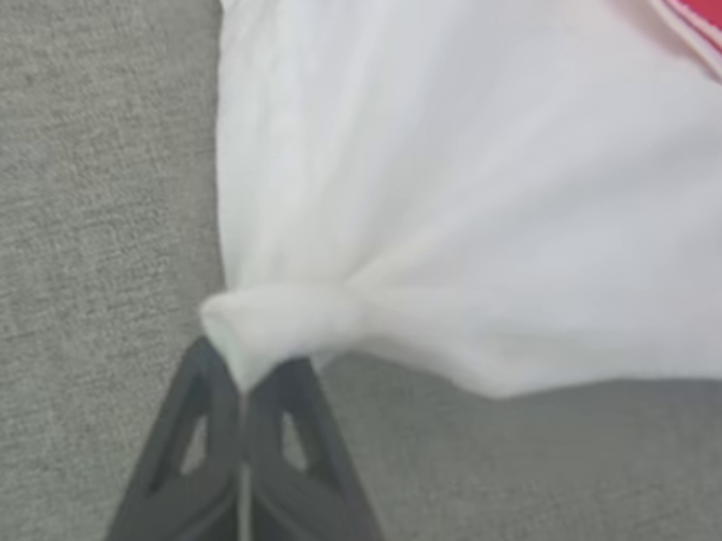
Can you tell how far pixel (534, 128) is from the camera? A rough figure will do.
16cm

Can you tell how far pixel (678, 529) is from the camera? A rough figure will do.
17cm

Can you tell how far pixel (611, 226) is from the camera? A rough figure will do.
16cm

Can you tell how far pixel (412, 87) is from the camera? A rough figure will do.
15cm

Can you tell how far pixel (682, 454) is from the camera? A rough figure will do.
18cm

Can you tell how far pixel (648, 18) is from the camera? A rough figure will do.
18cm

